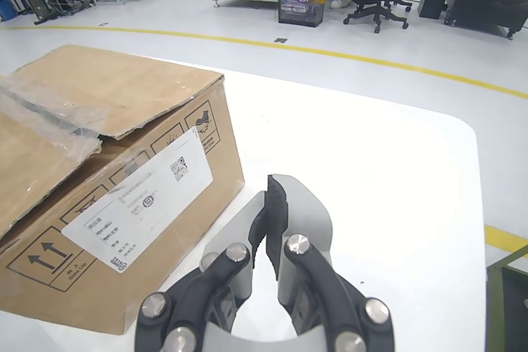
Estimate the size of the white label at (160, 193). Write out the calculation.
True size: about 12.7 cm
Edge pixels: (89, 253), (205, 157)
Apparent size = sqrt((205 - 89)^2 + (253 - 157)^2) = 151 px
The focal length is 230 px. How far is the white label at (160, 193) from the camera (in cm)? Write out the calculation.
Distance from the camera = focal length * true size / apparent size = 230 * 12.7 / 151 = 19.3 cm
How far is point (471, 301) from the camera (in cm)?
22.9
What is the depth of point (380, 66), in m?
1.880
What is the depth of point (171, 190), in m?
0.212
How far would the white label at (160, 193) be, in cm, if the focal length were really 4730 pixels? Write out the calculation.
Distance from the camera = focal length * true size / apparent size = 4730 * 12.7 / 151 = 397.8 cm
